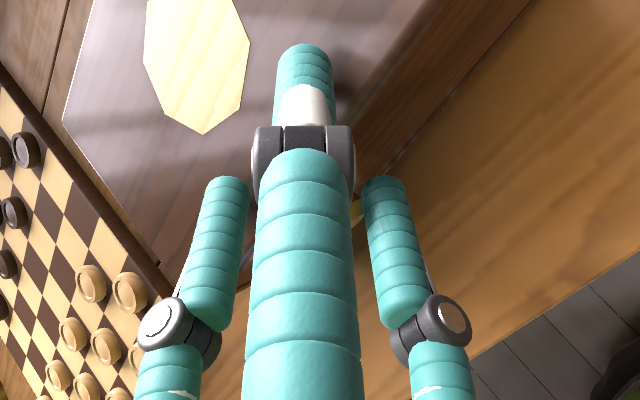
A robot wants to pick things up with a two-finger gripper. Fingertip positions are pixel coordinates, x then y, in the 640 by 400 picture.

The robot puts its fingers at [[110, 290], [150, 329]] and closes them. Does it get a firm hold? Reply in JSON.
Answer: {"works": false, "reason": "slips"}

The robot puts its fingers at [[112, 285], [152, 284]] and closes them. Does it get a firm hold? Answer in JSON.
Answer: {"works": true}

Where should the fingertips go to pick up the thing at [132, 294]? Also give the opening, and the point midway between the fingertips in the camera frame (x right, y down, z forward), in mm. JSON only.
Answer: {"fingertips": [[119, 258], [146, 323]], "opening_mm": 50, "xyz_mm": [-132, 64, 337]}

